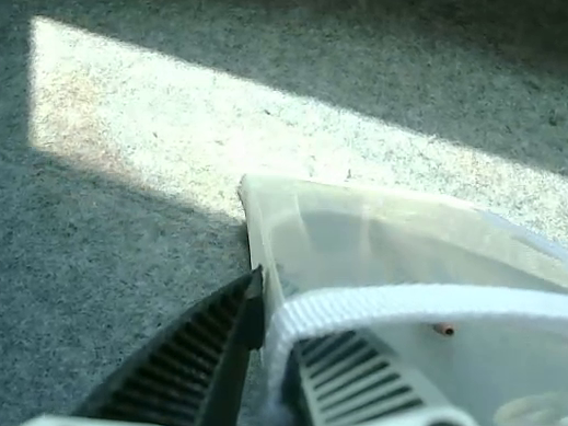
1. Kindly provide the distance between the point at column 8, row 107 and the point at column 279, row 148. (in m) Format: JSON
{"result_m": 0.187}
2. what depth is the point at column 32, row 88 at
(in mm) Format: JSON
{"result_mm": 345}
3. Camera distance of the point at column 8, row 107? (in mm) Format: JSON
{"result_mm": 337}
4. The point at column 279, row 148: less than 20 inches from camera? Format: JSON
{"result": true}
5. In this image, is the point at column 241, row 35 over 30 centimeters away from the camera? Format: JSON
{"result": true}
